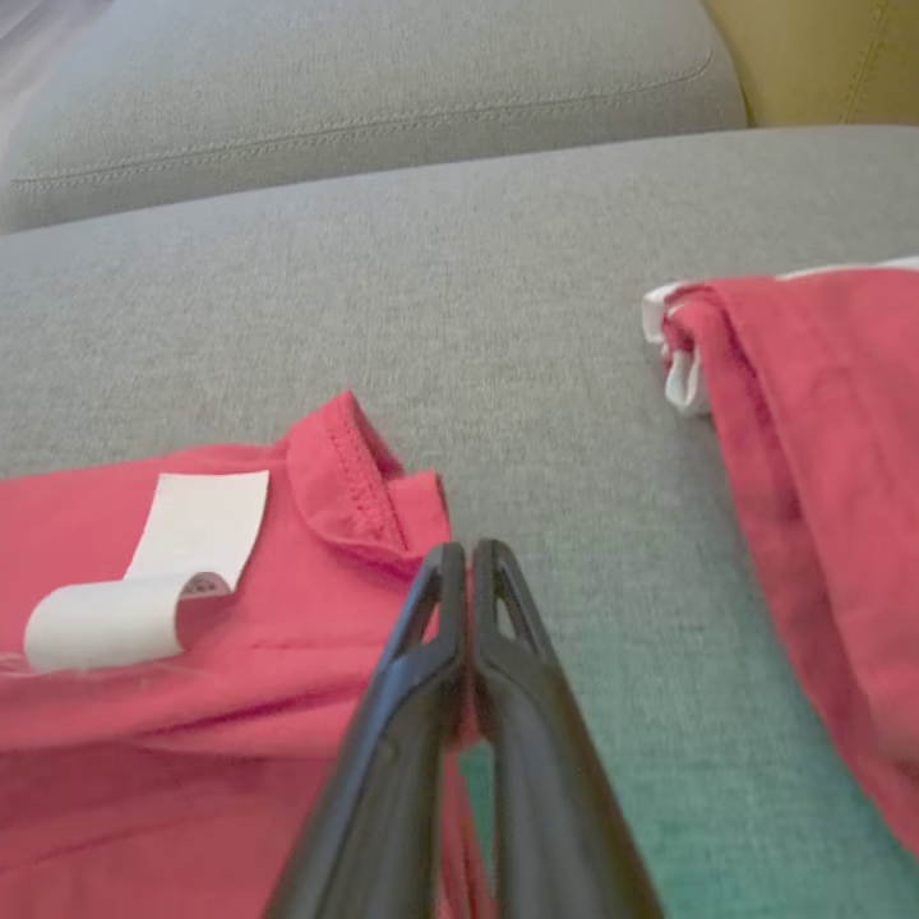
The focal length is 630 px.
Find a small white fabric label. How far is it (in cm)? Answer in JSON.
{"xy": [98, 623], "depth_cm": 10.0}
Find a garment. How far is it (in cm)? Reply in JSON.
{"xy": [31, 789], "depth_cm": 12.8}
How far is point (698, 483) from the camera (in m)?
0.161
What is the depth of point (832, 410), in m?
0.112
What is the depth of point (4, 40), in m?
1.712
